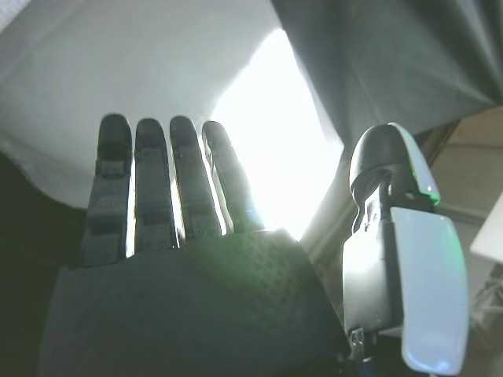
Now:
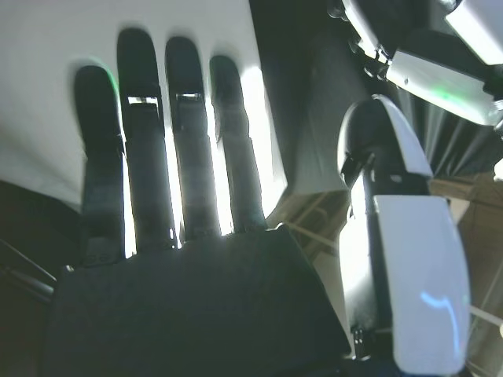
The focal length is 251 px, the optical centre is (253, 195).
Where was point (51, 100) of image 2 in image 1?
[95, 135]
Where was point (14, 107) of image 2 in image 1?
[68, 149]
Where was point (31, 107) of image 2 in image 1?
[81, 146]
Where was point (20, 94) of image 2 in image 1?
[70, 137]
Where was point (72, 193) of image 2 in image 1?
hidden
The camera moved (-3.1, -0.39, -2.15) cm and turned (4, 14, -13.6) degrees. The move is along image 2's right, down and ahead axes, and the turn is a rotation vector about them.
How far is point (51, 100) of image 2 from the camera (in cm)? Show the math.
Match in image 1: (95, 135)
Lens distortion: too large to triangulate
Estimated depth ≈ 45.4 cm
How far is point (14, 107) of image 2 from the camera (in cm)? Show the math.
Match in image 1: (68, 149)
Lens distortion: too large to triangulate
Estimated depth ≈ 42.0 cm
